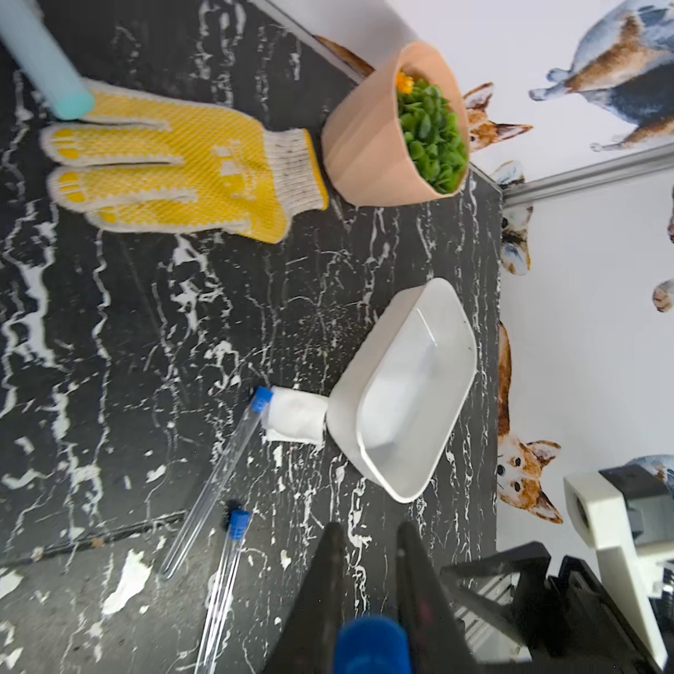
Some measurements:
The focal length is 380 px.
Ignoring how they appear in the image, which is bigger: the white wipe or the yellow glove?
yellow glove
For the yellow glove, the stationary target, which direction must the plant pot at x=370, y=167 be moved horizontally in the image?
left
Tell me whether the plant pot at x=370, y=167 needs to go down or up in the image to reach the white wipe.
down
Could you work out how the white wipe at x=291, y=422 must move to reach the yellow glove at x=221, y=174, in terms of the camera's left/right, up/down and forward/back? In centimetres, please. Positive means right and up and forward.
-5.2, 21.2, -4.4
